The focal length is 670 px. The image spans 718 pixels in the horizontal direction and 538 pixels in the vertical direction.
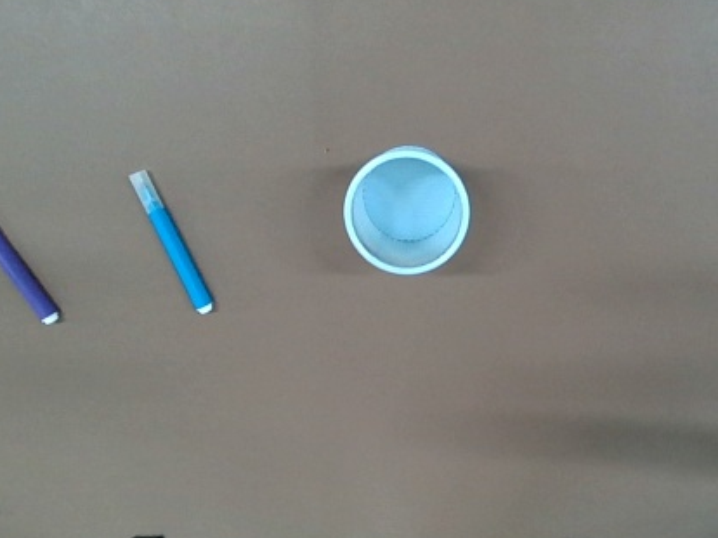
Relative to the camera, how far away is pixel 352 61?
0.555m

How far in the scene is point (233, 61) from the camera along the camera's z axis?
22.24 inches

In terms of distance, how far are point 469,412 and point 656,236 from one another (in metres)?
0.231

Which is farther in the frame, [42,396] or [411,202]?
[42,396]

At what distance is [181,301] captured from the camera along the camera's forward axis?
2.032 feet

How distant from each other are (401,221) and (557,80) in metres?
0.171

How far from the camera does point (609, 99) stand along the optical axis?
0.541 meters

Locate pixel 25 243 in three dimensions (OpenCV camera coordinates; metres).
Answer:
(-0.294, -0.021, 0.621)

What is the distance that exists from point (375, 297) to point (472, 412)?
0.469ft

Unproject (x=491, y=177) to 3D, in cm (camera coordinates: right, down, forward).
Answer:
(11.3, -7.6, 56.5)

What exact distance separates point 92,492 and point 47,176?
311mm

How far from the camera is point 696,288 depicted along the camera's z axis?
57.0 centimetres

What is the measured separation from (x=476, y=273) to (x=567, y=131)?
0.142m

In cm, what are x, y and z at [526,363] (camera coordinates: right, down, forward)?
(15.4, 8.7, 60.2)

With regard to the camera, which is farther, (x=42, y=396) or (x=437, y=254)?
(x=42, y=396)

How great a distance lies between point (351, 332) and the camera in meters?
0.611

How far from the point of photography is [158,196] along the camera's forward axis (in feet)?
1.959

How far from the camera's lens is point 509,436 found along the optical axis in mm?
621

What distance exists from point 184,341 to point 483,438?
0.293m

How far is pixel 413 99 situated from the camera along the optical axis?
557 millimetres

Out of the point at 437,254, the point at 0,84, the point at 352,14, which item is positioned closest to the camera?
the point at 437,254

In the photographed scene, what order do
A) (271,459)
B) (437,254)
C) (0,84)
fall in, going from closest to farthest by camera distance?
(437,254)
(0,84)
(271,459)

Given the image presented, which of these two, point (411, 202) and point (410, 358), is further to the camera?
point (410, 358)
